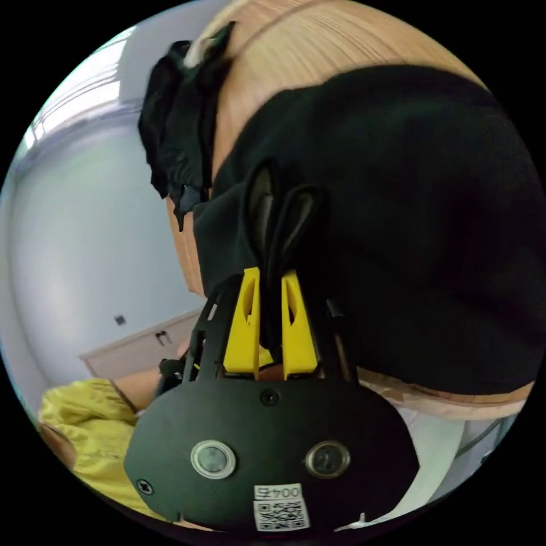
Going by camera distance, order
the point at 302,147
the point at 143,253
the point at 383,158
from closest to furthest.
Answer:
the point at 383,158, the point at 302,147, the point at 143,253

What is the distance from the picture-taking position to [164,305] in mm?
1436

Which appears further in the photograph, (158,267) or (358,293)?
(158,267)

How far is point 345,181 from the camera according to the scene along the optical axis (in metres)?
0.100

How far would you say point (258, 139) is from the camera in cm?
14.0

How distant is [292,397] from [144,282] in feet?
5.947

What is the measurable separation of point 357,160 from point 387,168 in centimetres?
2.3

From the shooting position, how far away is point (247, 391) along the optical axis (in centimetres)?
4.6

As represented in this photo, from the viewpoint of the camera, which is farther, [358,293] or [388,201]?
[358,293]

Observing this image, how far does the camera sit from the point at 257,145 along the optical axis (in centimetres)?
14.3

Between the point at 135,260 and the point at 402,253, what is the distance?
6.053 feet

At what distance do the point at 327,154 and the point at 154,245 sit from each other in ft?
5.640

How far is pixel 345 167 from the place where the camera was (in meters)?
0.095

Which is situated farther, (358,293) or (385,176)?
(358,293)

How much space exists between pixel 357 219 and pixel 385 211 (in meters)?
0.022

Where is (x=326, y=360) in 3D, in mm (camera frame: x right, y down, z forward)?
(22, 36, 62)

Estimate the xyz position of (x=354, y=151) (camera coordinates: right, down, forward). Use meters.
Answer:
(0.057, -0.091, 0.084)

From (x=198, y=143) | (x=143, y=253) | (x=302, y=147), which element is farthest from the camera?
(x=143, y=253)

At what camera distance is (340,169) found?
98mm

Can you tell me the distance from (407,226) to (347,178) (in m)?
0.055

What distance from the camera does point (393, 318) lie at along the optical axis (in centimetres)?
11.0

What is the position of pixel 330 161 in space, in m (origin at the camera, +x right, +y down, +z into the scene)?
(0.044, -0.090, 0.100)

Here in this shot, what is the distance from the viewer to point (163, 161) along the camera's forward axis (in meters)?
0.414
